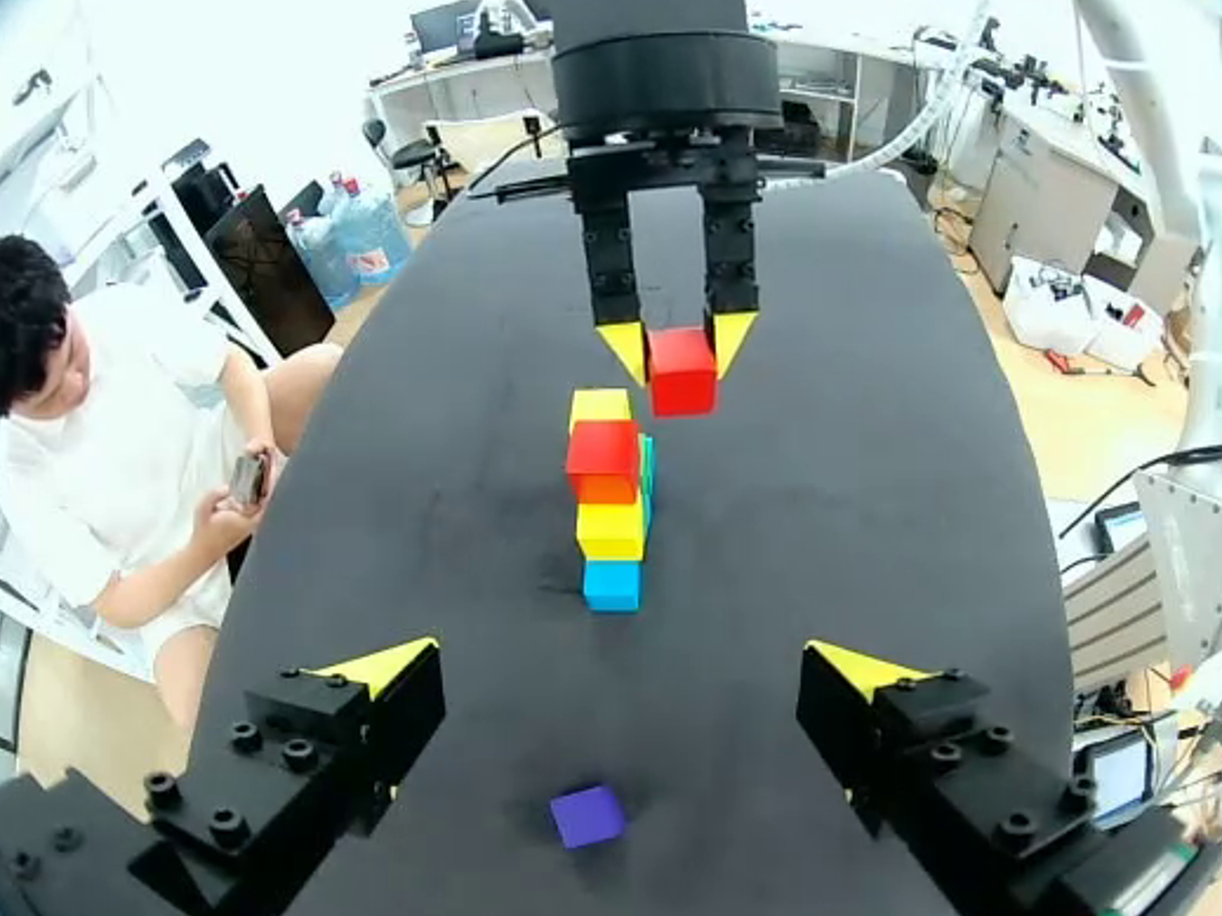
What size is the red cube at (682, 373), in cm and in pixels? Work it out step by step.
True span ≈ 4.2 cm
Endpoints: (682, 328), (682, 415)
Span in the image = 415 - 328 = 87 px
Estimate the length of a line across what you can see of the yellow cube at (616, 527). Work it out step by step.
True span ≈ 3.2 cm
Endpoints: (578, 527), (643, 527)
Span in the image = 643 - 578 = 65 px
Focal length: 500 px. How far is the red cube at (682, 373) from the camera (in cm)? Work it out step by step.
Distance from the camera = focal length · true span / span in the image = 500 · 4.2 / 87 = 24.1 cm
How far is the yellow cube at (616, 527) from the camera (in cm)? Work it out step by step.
Distance from the camera = focal length · true span / span in the image = 500 · 3.2 / 65 = 24.6 cm
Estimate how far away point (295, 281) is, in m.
1.55
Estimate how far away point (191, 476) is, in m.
0.69
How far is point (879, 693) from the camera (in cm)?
7.0
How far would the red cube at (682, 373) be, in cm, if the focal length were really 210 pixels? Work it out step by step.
Distance from the camera = focal length · true span / span in the image = 210 · 4.2 / 87 = 10.1 cm
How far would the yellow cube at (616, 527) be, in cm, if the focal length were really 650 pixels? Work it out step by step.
Distance from the camera = focal length · true span / span in the image = 650 · 3.2 / 65 = 32.0 cm
